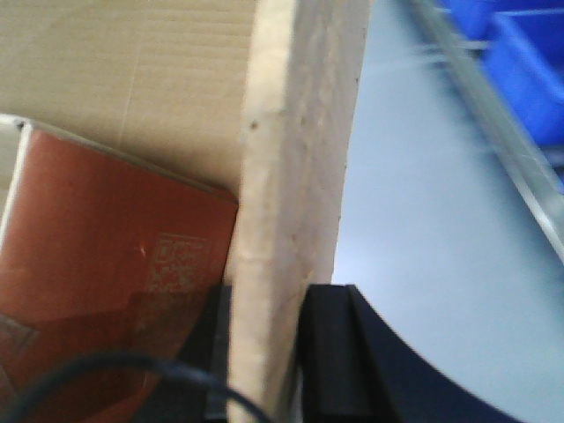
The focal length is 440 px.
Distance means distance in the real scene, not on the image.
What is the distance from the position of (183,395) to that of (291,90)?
0.178 ft

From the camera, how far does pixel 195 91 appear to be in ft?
0.925

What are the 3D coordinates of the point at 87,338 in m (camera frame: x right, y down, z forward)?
(-0.056, 0.040, 0.125)

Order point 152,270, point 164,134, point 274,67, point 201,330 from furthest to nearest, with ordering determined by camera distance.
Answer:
1. point 164,134
2. point 152,270
3. point 201,330
4. point 274,67

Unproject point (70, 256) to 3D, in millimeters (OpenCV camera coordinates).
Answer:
(-48, 13, 98)

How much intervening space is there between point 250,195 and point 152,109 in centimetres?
23.9

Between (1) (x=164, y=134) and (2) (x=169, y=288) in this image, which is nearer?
(2) (x=169, y=288)

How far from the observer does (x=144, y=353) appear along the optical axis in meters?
0.150

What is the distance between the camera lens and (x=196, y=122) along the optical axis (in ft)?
0.909

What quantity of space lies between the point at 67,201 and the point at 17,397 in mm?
51

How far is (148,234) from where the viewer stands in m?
0.142

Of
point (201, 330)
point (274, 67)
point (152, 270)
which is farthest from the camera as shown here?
point (152, 270)

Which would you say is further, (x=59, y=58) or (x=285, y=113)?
(x=59, y=58)

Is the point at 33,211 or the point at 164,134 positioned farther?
the point at 164,134

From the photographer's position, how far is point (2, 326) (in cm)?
9.3

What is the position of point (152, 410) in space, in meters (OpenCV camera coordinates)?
(-0.020, 0.034, 0.069)

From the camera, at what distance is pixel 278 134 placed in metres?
0.070

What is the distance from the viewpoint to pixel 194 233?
170mm

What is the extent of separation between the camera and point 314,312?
94mm

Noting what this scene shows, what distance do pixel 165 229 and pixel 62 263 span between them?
5.4 centimetres

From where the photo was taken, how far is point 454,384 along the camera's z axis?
7.1 cm

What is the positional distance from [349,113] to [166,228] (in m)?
0.090
